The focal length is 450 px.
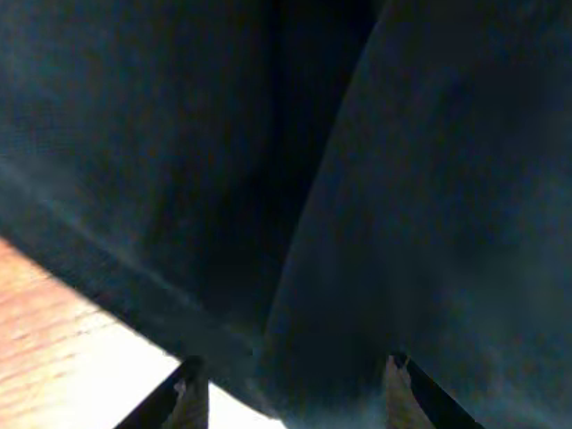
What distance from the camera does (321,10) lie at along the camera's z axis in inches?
4.28

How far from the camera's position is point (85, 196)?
4.71 inches

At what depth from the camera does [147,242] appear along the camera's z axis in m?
0.12

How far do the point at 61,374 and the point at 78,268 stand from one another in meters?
0.03

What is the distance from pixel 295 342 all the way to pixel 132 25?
91mm

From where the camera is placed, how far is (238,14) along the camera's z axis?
10.8cm

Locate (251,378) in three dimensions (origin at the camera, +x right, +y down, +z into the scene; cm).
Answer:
(-1.0, 4.7, 12.7)

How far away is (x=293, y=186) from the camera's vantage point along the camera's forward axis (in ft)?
0.39

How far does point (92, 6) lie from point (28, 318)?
8.5 cm

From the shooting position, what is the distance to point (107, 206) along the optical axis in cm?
12.0

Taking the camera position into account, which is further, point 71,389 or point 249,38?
point 71,389

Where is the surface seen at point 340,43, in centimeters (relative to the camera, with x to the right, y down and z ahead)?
(1.3, -4.2, 11.0)

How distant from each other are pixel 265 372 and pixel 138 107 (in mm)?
79

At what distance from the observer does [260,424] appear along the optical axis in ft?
0.43

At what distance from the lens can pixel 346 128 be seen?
0.12m

